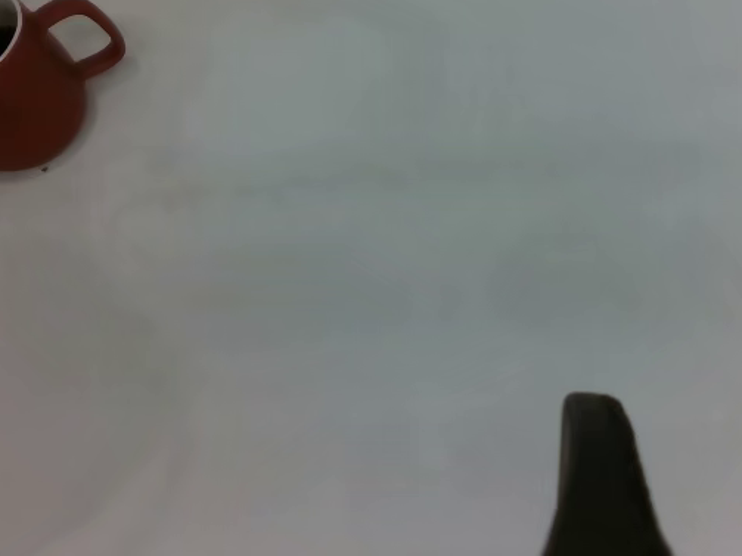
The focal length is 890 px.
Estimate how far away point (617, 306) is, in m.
0.516
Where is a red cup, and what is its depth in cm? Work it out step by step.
Location: (21, 99)
Edges: (46, 3), (46, 162)
Apparent span = 162 − 3 = 159 px
Real span ≈ 9.9 cm
Depth = focal length × real span / apparent span = 890 × 9.9 / 159 = 55.4 cm
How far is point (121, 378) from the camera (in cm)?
50.4
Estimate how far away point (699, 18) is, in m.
0.616
